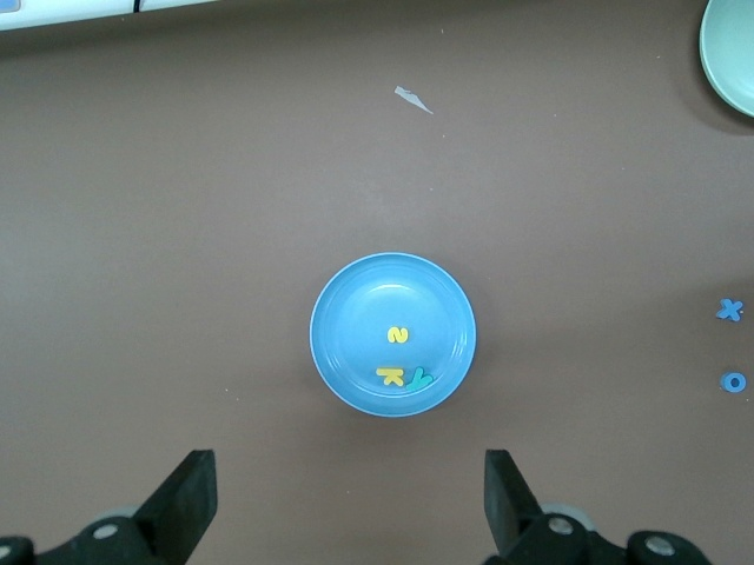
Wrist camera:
the blue plate at pixel <354, 306> ahead of fingertips along the gripper's axis (millimeters):
398
the blue plate at pixel <354, 306> up/down from approach axis (gripper frame) (millimeters):
4 up
